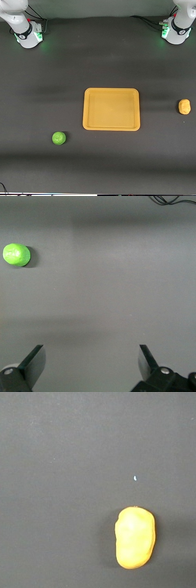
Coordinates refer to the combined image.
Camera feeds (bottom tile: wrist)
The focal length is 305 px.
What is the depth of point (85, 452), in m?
0.457
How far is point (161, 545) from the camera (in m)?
0.486
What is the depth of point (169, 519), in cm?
47.8
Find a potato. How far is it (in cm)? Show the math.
Location: (134, 537)
Edge pixels: (135, 506), (135, 568)
Apparent size = 568 − 506 = 62 px
True size ≈ 8.9 cm
Depth = focal length × true size ÷ apparent size = 305 × 8.9 ÷ 62 = 43.8 cm
